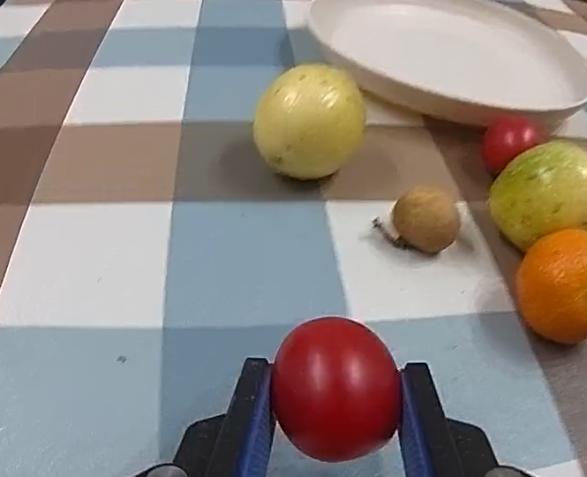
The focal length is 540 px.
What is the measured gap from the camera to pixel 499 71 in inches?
15.87

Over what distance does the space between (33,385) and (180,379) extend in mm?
59

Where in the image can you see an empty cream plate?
[562,96]

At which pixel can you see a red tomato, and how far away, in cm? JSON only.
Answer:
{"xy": [335, 400], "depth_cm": 11.2}

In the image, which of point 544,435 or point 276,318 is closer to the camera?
point 544,435

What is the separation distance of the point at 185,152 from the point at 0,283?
0.414 ft

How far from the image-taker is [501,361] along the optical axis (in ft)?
0.695

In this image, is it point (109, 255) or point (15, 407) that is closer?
point (15, 407)

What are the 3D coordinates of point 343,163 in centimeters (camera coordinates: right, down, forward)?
(2.5, -3.8, 27.3)

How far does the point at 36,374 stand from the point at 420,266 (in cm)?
17.5

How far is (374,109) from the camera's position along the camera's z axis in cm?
34.7

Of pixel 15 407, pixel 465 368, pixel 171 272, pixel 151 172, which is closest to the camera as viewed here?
pixel 15 407

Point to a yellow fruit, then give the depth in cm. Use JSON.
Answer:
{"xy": [307, 120], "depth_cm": 25.0}

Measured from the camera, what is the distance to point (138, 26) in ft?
1.375

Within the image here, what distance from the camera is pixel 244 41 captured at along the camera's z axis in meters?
0.409

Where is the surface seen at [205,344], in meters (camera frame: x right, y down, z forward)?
(-0.036, 0.042, 0.212)

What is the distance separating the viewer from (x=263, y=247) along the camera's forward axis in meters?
0.251

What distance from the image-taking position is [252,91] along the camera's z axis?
351mm

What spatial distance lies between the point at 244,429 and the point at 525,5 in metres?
0.636

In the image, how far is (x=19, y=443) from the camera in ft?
0.561
